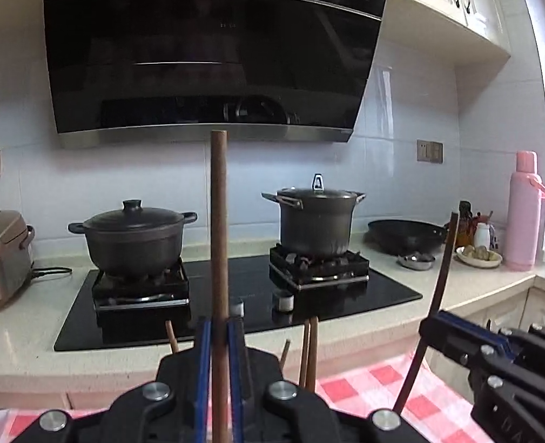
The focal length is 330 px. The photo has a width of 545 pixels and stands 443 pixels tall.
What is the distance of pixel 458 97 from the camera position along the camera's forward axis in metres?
1.382

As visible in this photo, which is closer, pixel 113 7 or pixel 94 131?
pixel 113 7

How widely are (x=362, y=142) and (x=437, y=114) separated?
18.88 inches

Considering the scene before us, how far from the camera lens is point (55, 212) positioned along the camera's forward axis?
34.65 inches

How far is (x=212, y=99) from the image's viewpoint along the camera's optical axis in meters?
0.859

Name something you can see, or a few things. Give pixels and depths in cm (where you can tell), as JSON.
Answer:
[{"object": "pink flask", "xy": [524, 208]}, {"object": "brown wooden chopstick", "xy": [219, 224]}, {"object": "black hob", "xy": [355, 294], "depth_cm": 75.9}, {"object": "wok", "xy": [404, 235], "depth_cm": 107.7}]

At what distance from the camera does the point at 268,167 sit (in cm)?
111.0

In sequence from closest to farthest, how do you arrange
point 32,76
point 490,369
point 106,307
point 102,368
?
1. point 490,369
2. point 102,368
3. point 106,307
4. point 32,76

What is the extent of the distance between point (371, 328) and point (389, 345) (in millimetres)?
80

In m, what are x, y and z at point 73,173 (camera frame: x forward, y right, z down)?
(0.885, -0.600, -0.157)

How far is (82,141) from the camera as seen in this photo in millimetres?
797

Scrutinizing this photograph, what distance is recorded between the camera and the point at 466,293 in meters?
0.755

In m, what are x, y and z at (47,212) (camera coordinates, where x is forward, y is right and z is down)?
(0.870, -0.693, -0.041)

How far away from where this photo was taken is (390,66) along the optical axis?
1226 millimetres

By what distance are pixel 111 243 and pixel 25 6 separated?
0.759 metres

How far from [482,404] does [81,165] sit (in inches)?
41.82

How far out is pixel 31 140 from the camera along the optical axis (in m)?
0.812

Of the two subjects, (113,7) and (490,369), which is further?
(113,7)
